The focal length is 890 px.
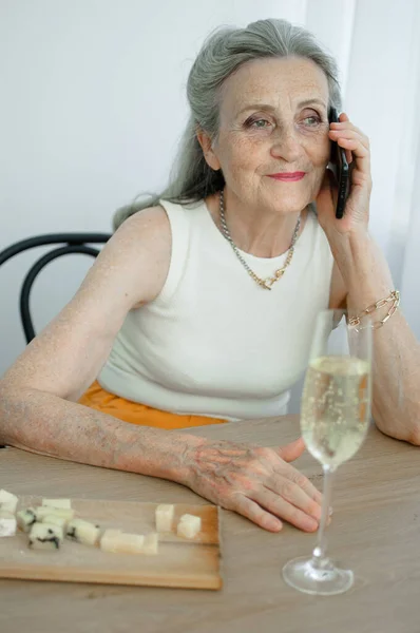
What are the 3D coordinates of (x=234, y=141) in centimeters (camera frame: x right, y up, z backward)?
(5, 35, -179)

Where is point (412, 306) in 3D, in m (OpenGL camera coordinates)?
(0.54, 0.03, -2.39)

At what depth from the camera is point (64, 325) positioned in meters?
1.57

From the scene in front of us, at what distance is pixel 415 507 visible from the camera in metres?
1.20

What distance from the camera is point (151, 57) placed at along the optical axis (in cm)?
280

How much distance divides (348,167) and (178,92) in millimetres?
1193

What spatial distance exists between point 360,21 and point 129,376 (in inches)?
47.5

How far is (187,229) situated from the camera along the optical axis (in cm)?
188

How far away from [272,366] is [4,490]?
32.5 inches

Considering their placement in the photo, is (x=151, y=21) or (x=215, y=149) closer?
(x=215, y=149)

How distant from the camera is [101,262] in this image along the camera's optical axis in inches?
67.0

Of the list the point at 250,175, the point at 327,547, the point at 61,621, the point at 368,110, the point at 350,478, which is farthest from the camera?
the point at 368,110

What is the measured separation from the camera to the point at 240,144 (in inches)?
70.1

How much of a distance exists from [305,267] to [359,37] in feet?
2.81

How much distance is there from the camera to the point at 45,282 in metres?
2.92

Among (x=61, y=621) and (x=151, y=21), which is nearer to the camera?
(x=61, y=621)

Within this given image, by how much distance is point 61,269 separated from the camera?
2924mm

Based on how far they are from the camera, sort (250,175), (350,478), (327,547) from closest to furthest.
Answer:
(327,547) → (350,478) → (250,175)

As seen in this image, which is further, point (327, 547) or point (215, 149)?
point (215, 149)

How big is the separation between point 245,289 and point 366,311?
11.5 inches

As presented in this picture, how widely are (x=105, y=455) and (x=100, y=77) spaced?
176 cm

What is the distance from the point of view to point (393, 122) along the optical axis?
7.98ft

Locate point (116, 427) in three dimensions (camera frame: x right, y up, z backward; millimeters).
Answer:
(-141, -168, -1346)
